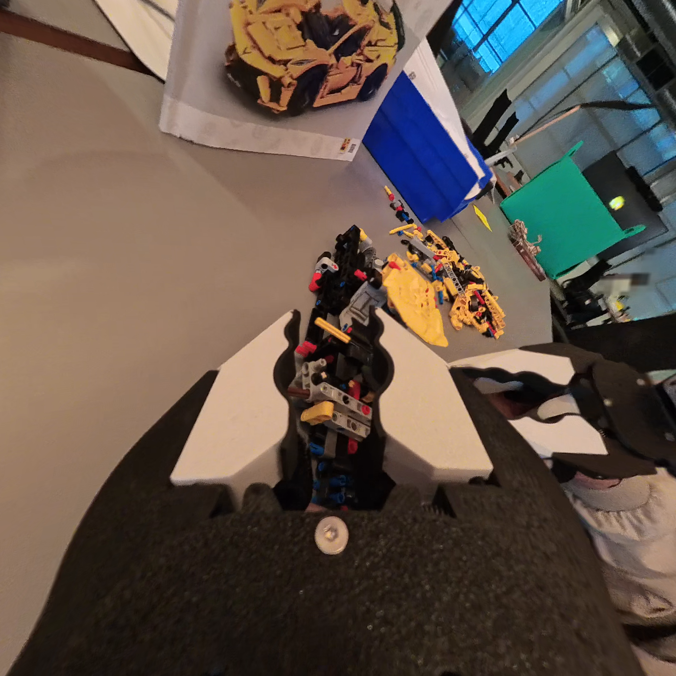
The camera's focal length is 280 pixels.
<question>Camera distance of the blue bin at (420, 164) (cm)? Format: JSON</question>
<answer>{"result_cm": 43.4}</answer>
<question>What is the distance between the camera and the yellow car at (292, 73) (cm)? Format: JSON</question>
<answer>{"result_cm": 22.7}</answer>
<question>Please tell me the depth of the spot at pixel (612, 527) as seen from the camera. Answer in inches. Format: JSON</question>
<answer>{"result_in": 11.2}</answer>
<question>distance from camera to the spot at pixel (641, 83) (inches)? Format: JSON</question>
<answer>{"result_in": 175.3}</answer>
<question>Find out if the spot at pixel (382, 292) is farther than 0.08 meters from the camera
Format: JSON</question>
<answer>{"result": true}</answer>
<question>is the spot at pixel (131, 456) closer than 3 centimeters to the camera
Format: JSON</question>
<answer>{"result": false}</answer>
